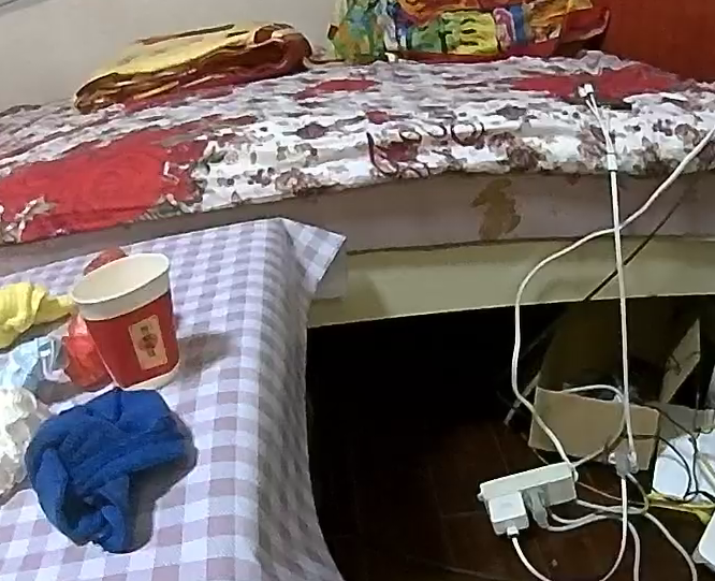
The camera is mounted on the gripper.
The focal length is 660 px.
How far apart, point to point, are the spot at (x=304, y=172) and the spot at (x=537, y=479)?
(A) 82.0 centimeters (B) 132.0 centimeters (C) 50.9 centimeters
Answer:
(C)
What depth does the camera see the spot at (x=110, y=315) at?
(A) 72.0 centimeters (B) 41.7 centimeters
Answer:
(B)
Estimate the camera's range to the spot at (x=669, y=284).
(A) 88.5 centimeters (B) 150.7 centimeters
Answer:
(A)
